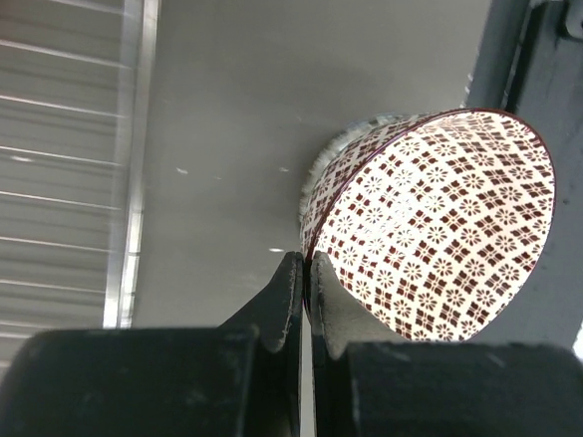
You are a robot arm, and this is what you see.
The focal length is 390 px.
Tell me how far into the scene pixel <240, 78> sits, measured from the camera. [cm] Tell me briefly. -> The camera is separated from pixel <240, 78> by 26.4 cm.
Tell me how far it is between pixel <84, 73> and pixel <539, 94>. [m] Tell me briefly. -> A string stretched from pixel <84, 73> to pixel <539, 94> would measure 0.321 m.
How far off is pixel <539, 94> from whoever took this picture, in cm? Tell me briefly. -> Pixel <539, 94> has a depth from the camera of 27.9 cm.
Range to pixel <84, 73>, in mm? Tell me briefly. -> Pixel <84, 73> appears at a camera distance of 257 mm.
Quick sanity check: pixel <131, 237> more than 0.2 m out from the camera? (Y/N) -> Y
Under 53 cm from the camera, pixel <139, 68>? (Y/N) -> Y
